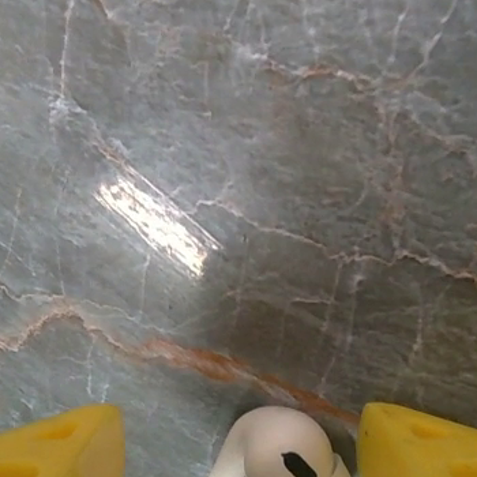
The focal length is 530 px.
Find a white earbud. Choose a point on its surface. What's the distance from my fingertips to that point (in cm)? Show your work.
Where the fingertips would meet: at (242, 427), depth ≈ 9.3 cm
White earbud: at (278, 449), depth ≈ 8.6 cm
Ahead = object depth − fingertip depth = 8.6 − 9.3 = -0.7 cm
Right of the fingertips ≈ 0.6 cm
Down from the fingertips ≈ 0.1 cm
Straight-line distance = √(ahead² + right² + down²) = √((-0.7)² + 0.6² + 0.1²) = 0.9 cm
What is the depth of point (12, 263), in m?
0.115
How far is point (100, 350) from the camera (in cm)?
11.1
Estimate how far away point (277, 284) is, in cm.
9.2
